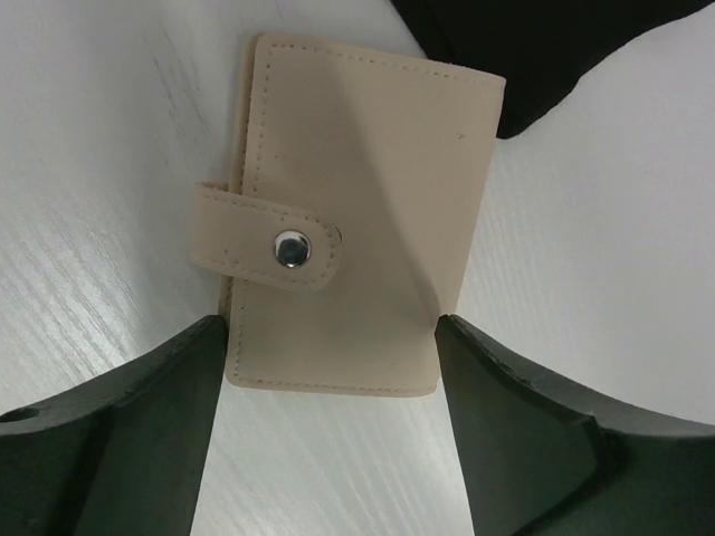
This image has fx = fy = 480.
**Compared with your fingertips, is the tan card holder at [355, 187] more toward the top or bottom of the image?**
top

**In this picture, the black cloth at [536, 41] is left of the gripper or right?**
right

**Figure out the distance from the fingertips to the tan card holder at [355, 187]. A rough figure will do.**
0.04 m

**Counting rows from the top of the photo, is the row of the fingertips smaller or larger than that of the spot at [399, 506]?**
smaller

